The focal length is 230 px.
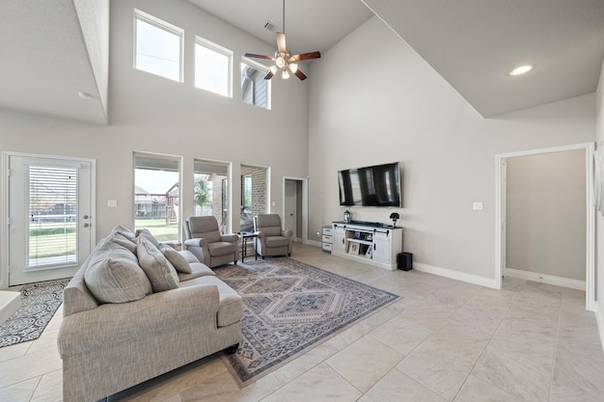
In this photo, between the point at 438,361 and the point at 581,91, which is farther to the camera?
the point at 581,91

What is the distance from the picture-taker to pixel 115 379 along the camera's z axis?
1.48 meters

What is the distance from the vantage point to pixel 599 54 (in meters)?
2.08

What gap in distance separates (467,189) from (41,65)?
18.5 ft

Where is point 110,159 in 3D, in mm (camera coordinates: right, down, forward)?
(-3488, -757, 4281)

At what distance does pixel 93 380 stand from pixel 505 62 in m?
4.08

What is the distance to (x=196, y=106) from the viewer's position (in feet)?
17.1

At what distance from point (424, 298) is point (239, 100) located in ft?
18.6

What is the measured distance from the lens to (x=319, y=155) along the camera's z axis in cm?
681

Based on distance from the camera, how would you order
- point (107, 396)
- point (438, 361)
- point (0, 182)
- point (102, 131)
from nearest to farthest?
point (107, 396) < point (438, 361) < point (0, 182) < point (102, 131)

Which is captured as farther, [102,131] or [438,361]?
[102,131]

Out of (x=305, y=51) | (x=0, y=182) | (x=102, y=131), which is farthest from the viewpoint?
(x=305, y=51)

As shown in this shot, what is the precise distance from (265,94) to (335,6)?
8.54ft

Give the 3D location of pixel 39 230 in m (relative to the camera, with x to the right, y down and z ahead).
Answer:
(-4.15, 0.47, 3.72)

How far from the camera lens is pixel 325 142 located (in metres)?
6.63

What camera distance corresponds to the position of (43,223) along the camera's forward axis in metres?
3.74

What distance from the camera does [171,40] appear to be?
5.09m

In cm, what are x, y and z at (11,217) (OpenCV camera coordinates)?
(-434, 24, 351)

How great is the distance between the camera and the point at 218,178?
5812mm

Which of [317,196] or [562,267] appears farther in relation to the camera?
[317,196]

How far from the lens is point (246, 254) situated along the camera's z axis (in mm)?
5656

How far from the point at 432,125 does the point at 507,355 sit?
11.8ft

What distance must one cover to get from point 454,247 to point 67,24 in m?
5.39
